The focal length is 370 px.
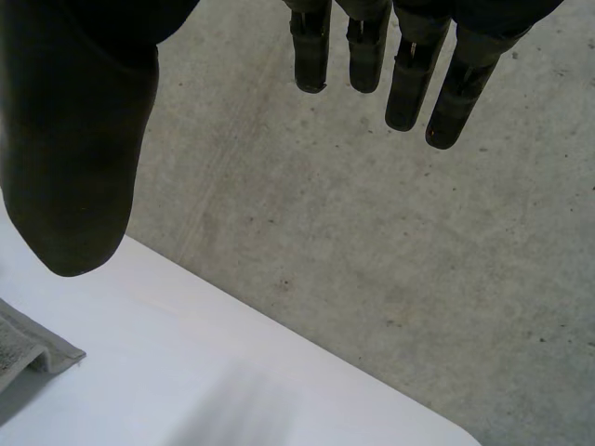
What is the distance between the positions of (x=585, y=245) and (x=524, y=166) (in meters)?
0.160

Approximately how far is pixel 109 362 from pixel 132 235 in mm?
364

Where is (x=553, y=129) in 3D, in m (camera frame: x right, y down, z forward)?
(0.412, -0.144, 0.576)

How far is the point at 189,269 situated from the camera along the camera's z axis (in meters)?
0.726

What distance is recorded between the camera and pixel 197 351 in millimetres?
512

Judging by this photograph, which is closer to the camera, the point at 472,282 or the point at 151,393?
the point at 151,393

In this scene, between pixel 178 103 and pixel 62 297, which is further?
pixel 178 103

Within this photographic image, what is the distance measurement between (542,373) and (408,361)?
0.222m

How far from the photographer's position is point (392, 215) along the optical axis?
0.641 metres

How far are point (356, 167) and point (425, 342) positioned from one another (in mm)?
337

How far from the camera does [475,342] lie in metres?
0.638

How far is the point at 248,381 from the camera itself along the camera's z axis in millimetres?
503

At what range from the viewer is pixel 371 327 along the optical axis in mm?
671

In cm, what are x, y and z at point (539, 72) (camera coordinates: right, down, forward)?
(38.7, -23.3, 57.1)

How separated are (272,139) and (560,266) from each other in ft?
1.740

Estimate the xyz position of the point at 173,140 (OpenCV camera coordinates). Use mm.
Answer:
(-232, -152, 703)

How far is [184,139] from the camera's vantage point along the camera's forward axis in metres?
0.699

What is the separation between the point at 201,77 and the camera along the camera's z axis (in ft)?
2.227

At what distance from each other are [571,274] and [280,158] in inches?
20.70

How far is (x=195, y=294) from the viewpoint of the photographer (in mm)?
656

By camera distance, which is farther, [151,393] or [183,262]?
[183,262]
